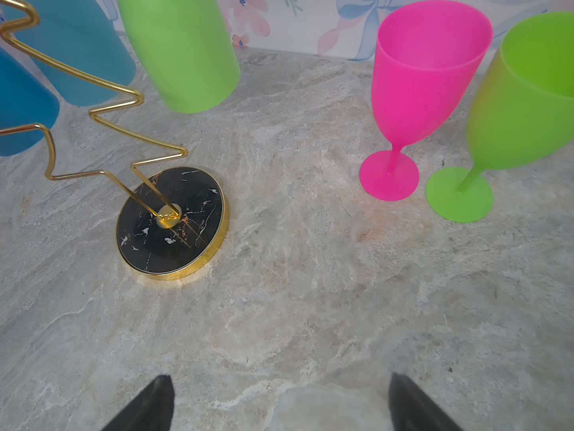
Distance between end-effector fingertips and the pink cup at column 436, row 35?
Roughly 29.3 cm
